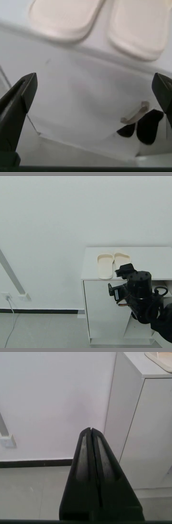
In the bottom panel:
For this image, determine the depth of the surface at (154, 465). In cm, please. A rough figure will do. 60 cm from the camera.
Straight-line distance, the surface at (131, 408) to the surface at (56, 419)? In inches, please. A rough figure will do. About 14 in.
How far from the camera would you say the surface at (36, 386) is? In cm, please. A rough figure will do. The depth is 59 cm.
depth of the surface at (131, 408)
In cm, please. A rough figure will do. Maybe 43 cm.
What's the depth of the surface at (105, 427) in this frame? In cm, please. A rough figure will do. 74 cm.
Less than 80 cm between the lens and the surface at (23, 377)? Yes
